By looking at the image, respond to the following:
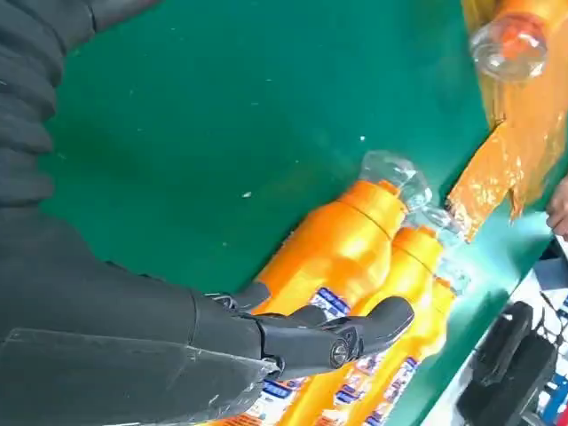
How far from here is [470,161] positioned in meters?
0.417

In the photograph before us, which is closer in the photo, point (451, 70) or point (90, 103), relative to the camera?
point (90, 103)

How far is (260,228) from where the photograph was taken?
0.933 feet

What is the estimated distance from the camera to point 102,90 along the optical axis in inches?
7.64

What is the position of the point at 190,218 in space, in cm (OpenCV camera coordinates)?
(-5.9, 0.4, 24.9)

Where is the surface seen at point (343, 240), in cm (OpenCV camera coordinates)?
(4.2, 1.9, 26.7)

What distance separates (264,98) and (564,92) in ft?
1.577

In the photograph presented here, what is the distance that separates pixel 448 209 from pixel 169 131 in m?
0.328

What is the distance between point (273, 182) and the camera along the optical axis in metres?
0.275

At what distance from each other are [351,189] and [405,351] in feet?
0.650

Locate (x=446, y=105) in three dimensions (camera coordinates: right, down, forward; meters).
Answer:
(0.157, -0.104, 0.358)

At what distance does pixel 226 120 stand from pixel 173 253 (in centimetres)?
9.1

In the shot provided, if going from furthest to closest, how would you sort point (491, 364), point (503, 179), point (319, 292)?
point (491, 364) > point (503, 179) > point (319, 292)

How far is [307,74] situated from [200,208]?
113 millimetres

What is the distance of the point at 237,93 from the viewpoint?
234 mm

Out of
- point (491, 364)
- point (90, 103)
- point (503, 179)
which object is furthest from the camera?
point (491, 364)

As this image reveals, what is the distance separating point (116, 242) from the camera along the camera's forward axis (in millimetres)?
227

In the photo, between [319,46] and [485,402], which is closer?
[319,46]

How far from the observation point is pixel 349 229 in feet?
0.883

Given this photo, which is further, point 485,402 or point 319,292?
point 485,402

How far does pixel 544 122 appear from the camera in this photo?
1.618ft

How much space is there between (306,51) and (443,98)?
6.63 inches

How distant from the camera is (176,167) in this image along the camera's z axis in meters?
0.231
